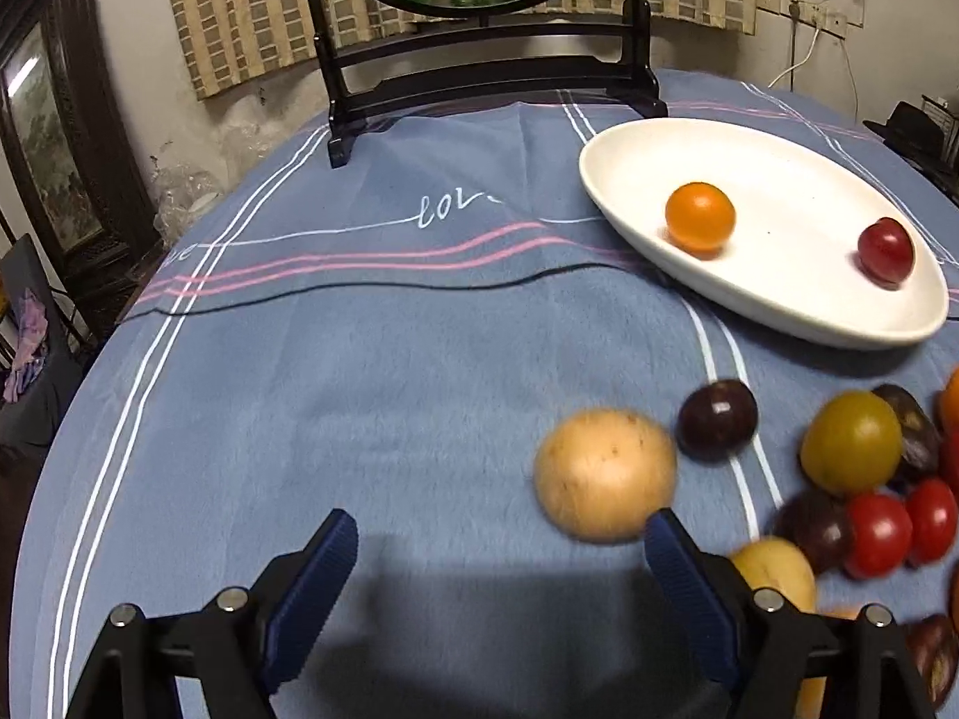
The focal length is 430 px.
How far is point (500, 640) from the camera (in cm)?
11.3
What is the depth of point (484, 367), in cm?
17.5
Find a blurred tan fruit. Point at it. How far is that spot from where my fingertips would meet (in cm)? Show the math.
Where the fingertips would meet: pixel (500, 509), depth ≈ 13.1 cm
Blurred tan fruit: pixel (604, 475), depth ≈ 11.6 cm
Forward = object depth - fingertip depth = 11.6 - 13.1 = -1.5 cm
Right of the fingertips ≈ 2.9 cm
Down from the fingertips ≈ -1.3 cm
Distance = sqrt(forward^2 + right^2 + down^2) = sqrt((-1.5)^2 + 2.9^2 + (-1.3)^2) = 3.5 cm
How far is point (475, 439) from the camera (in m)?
0.156
